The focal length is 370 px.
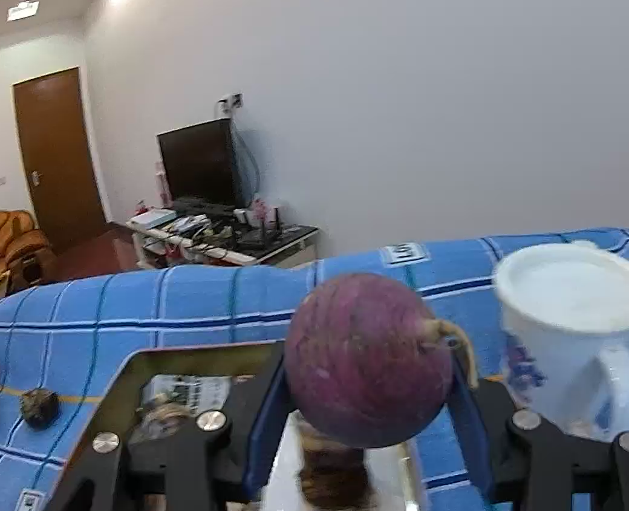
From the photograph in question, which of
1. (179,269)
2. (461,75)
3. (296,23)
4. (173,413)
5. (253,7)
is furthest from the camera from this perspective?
(253,7)

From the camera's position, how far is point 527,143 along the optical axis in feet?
3.017

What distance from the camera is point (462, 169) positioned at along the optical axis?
3.620ft

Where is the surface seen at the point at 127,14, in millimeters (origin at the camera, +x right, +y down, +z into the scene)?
(-1657, -1981, 2340)

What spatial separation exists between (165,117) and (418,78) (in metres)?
1.890

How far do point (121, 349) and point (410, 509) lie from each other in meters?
0.281

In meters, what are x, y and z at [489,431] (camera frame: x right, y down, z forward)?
(0.038, 0.040, 0.069)

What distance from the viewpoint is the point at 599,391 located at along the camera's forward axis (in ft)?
0.478

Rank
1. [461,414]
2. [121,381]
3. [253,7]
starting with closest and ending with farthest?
[461,414], [121,381], [253,7]

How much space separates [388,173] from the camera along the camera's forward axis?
4.291 ft

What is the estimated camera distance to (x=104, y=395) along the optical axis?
0.215 meters

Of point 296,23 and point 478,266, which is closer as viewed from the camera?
point 478,266

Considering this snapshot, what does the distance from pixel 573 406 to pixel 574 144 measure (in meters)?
0.968

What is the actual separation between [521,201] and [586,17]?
0.610 meters

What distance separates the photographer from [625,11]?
0.546m

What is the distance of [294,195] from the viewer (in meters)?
1.687

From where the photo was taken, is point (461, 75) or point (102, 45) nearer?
point (461, 75)

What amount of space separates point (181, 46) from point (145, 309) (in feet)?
7.168

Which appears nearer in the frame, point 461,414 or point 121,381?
point 461,414

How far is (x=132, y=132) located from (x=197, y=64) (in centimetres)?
130.7

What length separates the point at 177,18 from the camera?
186.2 cm

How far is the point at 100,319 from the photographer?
1.082 feet

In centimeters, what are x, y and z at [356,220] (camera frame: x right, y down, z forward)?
(16.9, -14.2, 149.5)
